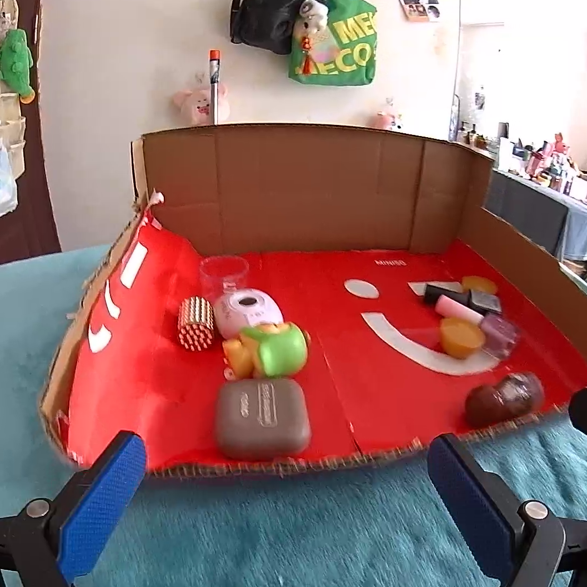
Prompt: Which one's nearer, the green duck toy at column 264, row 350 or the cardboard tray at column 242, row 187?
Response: the green duck toy

